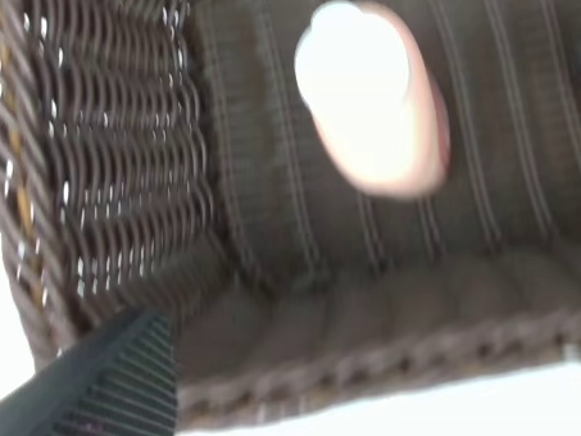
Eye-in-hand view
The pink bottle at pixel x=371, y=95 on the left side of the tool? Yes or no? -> Yes
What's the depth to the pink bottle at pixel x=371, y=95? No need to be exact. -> 0.18 m
